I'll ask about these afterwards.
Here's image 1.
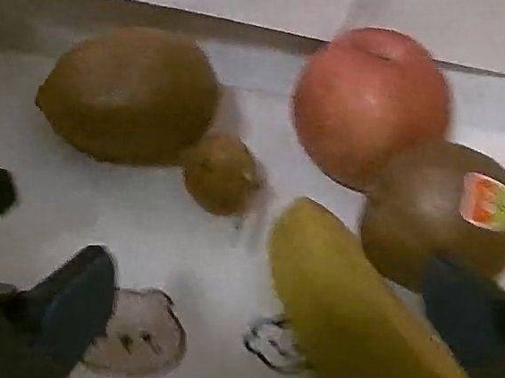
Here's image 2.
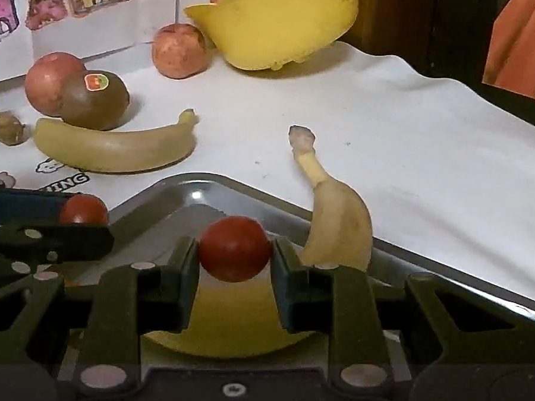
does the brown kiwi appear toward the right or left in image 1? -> right
